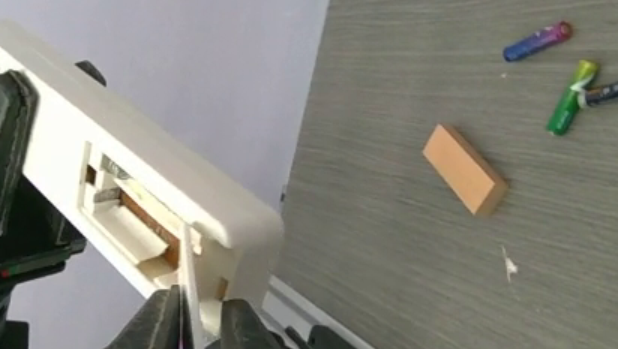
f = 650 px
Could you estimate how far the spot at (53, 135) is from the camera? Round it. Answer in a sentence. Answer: Measured from the camera, the spot at (53, 135) is 0.18 m away.
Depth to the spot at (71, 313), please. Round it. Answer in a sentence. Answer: In this image, the depth of the spot at (71, 313) is roughly 0.69 m.
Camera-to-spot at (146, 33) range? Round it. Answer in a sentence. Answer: From the lens, the spot at (146, 33) is about 0.69 m away.
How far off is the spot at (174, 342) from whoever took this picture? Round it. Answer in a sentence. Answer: The depth of the spot at (174, 342) is 0.12 m.
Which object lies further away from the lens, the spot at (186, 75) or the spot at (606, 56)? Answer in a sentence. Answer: Between the spot at (186, 75) and the spot at (606, 56), the one lying at greater depth is the spot at (186, 75).
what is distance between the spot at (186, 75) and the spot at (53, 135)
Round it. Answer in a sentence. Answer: As the crow flies, the spot at (186, 75) to the spot at (53, 135) is 0.54 m.
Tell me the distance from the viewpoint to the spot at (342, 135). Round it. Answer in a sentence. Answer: In camera coordinates, the spot at (342, 135) has a depth of 0.62 m.
